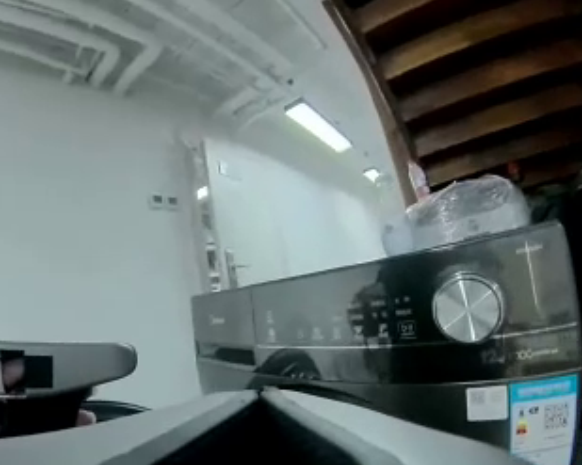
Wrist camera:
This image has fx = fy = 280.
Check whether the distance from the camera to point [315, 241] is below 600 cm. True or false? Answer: true
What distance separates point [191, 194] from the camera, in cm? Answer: Roughly 188.3 cm.
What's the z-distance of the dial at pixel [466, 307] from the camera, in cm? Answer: 23.3 cm, roughly.
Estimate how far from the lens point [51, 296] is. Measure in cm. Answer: About 103.1 cm from the camera.
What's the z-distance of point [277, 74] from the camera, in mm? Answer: 1962 mm or so.
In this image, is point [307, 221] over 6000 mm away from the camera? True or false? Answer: false
